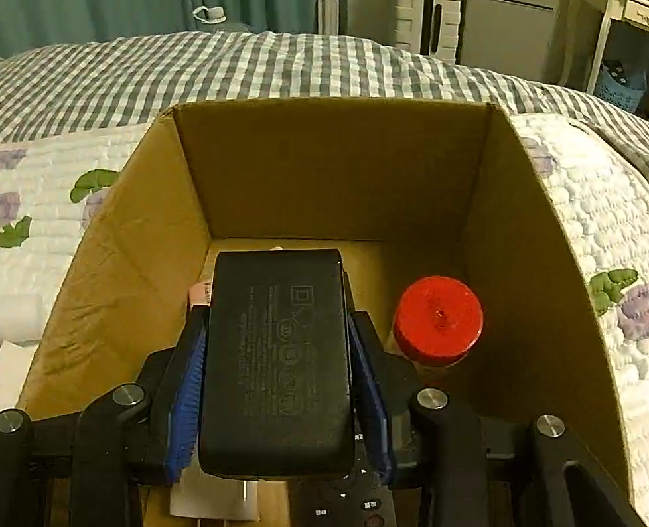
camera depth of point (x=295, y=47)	39.2 centimeters
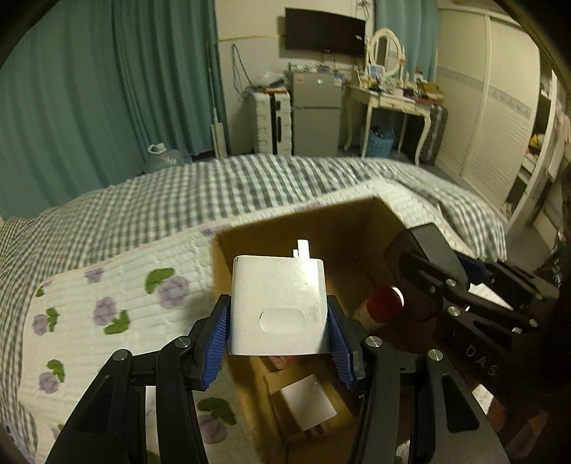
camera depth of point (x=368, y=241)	26.2 centimeters
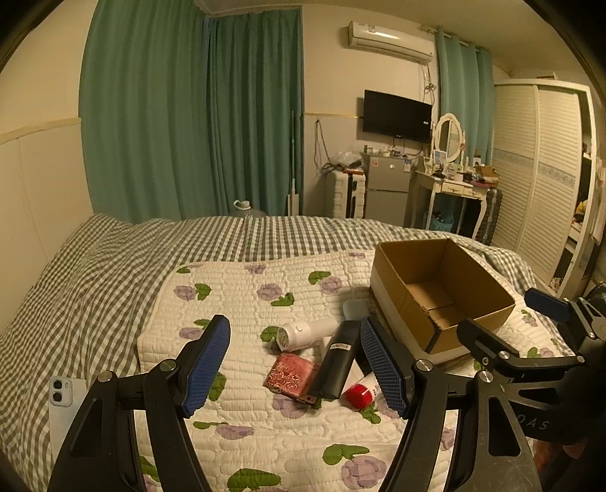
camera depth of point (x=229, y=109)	187.1 centimeters
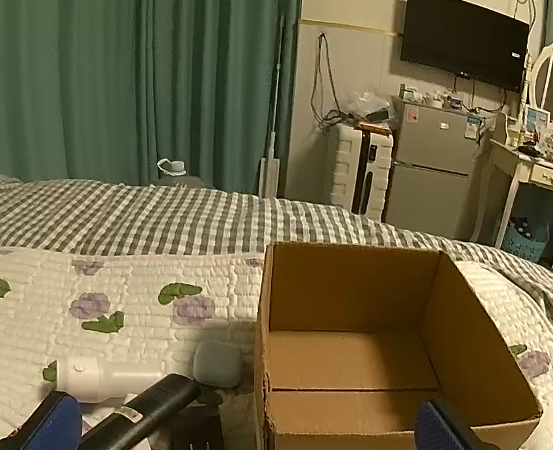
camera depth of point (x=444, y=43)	186.8 centimeters
